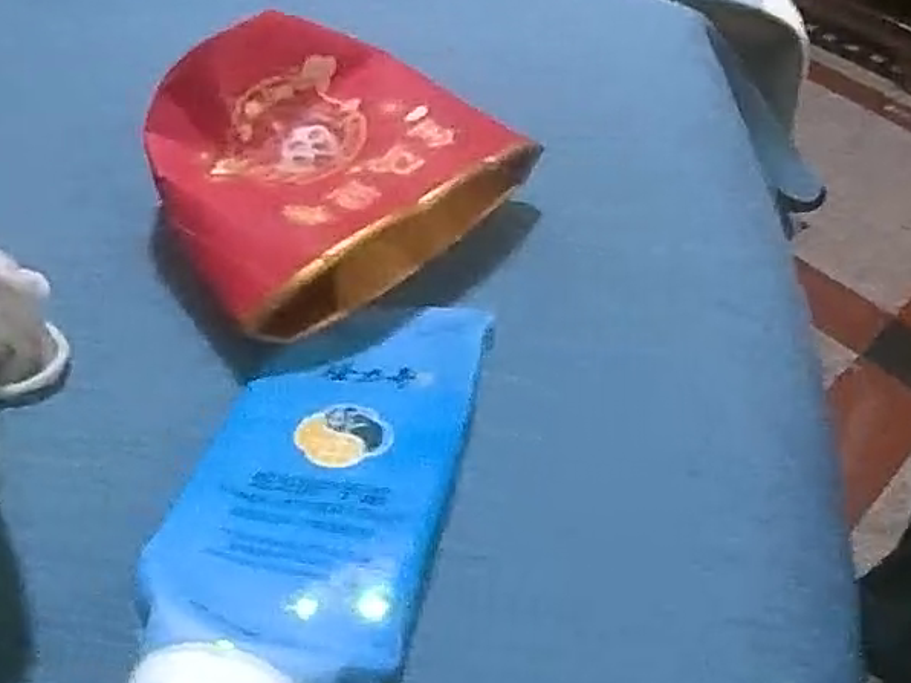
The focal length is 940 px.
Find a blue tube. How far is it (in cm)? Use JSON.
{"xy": [283, 573], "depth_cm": 15.2}
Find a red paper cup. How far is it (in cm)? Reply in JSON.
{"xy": [309, 165], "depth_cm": 21.6}
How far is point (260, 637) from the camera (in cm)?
14.2
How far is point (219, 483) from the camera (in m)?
0.17
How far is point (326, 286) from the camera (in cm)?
19.9
